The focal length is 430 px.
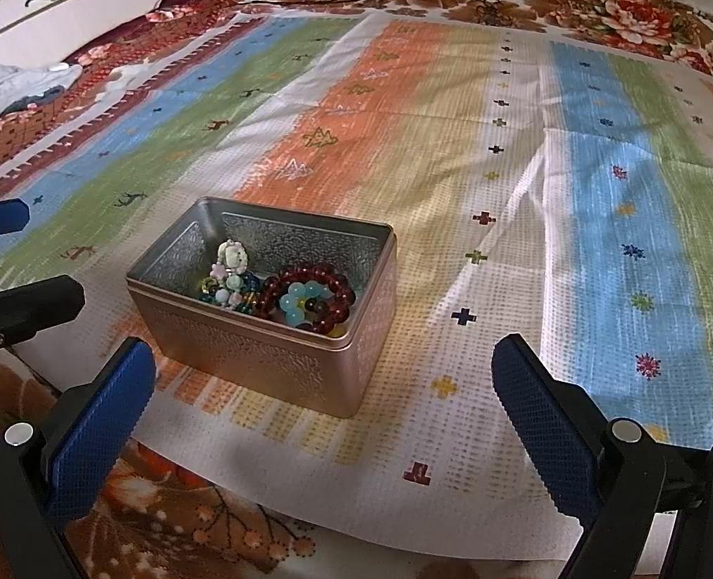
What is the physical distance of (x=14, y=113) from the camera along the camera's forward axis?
1.896 ft

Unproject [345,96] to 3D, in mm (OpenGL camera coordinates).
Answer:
(-12, 250, -527)

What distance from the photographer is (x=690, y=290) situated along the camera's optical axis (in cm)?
28.2

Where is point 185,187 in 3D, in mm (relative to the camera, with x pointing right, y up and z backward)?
(-171, 99, -402)

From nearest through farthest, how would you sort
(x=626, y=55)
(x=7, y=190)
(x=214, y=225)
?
(x=214, y=225), (x=7, y=190), (x=626, y=55)

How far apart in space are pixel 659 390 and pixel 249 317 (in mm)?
262

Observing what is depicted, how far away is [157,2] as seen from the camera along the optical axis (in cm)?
100.1

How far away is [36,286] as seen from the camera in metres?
0.12

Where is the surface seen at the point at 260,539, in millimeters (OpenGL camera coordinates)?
(-48, -135, -199)

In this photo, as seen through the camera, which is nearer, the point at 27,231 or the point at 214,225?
the point at 214,225

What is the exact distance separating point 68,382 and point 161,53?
75.4cm

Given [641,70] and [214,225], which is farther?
[641,70]

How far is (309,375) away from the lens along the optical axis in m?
0.22

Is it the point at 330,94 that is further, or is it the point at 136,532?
the point at 330,94

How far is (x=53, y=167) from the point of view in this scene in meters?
0.45

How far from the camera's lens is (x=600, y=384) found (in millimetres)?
245

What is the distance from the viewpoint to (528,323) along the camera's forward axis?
0.27 meters

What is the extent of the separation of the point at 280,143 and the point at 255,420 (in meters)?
0.32

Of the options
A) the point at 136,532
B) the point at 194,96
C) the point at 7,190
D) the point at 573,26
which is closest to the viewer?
the point at 136,532

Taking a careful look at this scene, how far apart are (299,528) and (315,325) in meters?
0.12

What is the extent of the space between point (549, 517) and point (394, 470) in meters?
0.09

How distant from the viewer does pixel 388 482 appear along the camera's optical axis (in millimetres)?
210

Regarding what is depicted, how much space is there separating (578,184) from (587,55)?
44.5cm
